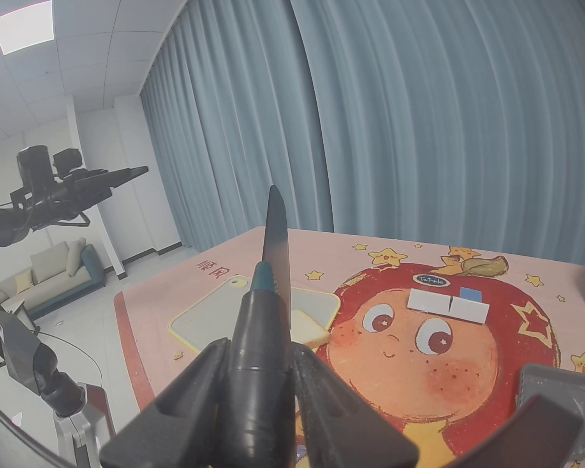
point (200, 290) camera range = 41.1 cm
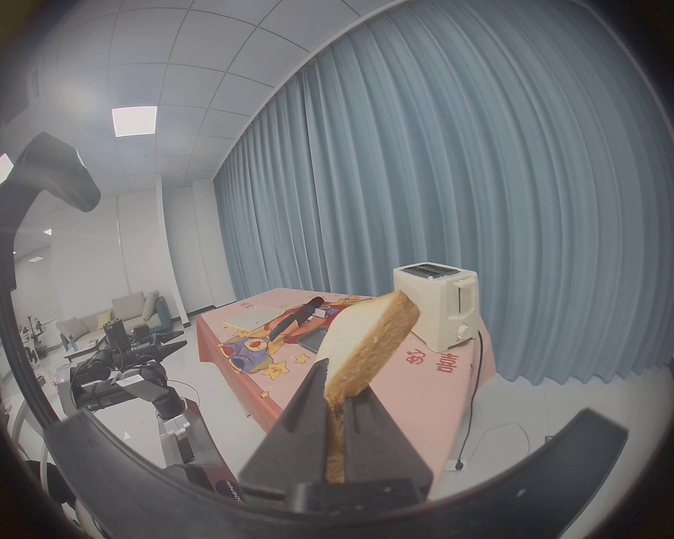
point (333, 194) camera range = 142.2 cm
